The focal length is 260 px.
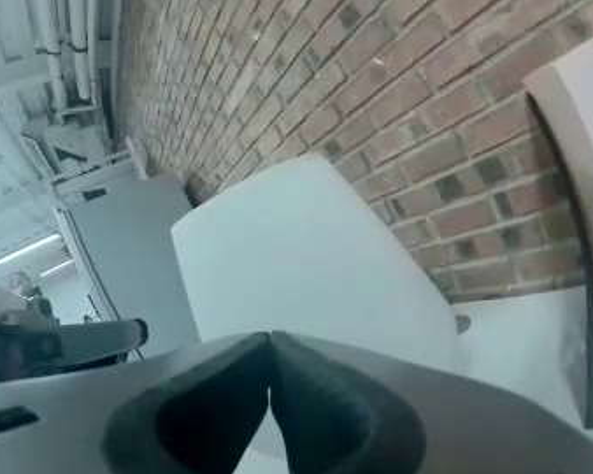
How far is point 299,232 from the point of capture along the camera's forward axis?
5.99 inches

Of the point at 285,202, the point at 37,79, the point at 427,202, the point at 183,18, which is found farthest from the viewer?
the point at 37,79

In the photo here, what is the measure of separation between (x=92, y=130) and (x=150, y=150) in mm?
1007

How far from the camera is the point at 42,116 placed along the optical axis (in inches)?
61.51

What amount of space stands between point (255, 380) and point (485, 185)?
0.44 meters

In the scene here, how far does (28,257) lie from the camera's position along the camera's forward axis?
105.11 inches

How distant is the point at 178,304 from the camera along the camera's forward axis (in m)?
1.01

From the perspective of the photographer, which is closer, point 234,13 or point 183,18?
point 234,13

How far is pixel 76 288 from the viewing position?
3.38m

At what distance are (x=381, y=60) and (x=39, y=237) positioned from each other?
4443 millimetres

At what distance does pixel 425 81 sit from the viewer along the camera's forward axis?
1.180ft

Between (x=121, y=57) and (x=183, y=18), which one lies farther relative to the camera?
(x=121, y=57)

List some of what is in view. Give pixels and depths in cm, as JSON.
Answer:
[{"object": "lampshade", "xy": [307, 258], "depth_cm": 15.3}]

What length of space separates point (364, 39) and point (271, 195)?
0.41 metres

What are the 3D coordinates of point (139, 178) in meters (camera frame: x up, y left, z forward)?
(0.368, 1.014, 1.512)

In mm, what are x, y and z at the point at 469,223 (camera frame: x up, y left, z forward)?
(17, -299, 423)

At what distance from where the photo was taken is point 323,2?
386 millimetres

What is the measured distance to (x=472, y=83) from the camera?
31.5 cm
